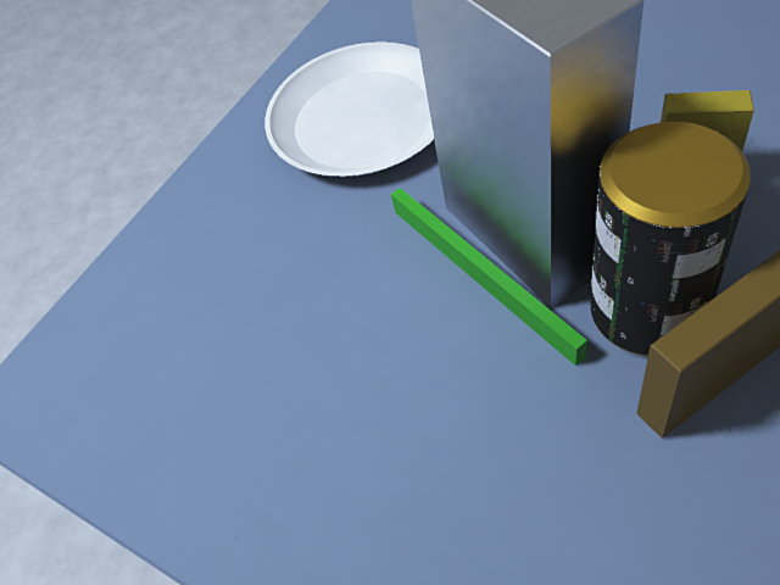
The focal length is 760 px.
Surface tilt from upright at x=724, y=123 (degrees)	0
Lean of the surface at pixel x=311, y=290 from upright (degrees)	90
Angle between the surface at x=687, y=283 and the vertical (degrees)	0
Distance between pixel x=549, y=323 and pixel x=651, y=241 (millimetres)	98
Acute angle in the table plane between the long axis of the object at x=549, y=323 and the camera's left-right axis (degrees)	52
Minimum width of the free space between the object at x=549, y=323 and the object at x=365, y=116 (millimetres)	23
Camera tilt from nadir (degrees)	36
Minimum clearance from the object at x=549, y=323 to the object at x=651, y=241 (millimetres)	16
